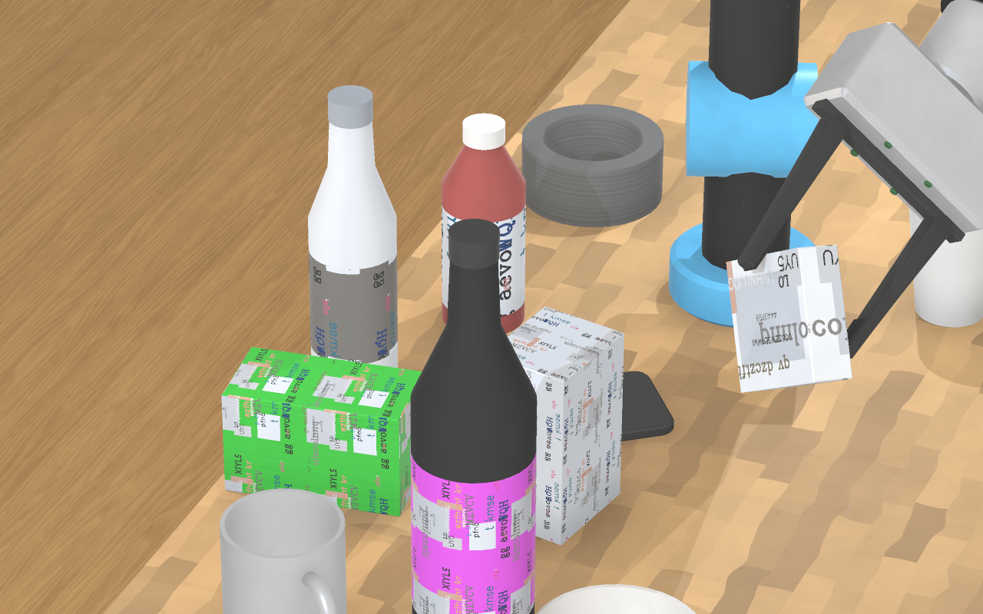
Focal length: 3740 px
Q1. Which has more distance from the camera: the box at <789, 319> or the bottle at <352, 242>?
A1. Looks like the bottle.

Q2. Which has more distance from the camera: the spot at pixel <881, 434> or the spot at pixel <885, 112>?
A2. Looks like the spot at pixel <881, 434>.

Q3. Which has more distance from the camera: the spot at pixel <518, 320> or the spot at pixel <457, 447>?
A3. Looks like the spot at pixel <518, 320>.

Q4. Which has more distance from the camera: the spot at pixel <375, 105> or the spot at pixel <552, 469>?
A4. Looks like the spot at pixel <375, 105>.

